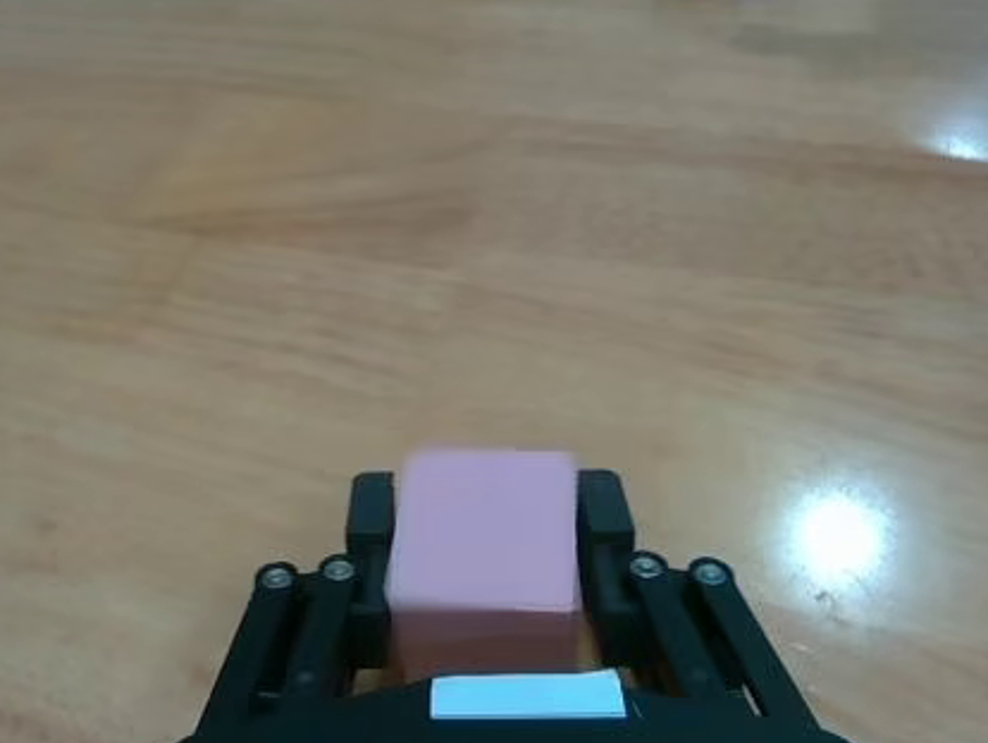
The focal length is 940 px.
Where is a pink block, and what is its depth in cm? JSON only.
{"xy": [483, 548], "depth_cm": 14.9}
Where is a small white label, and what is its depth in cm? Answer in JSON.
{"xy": [511, 694], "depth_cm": 10.6}
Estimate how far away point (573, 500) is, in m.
0.157
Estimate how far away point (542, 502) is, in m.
0.156
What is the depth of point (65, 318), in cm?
25.0
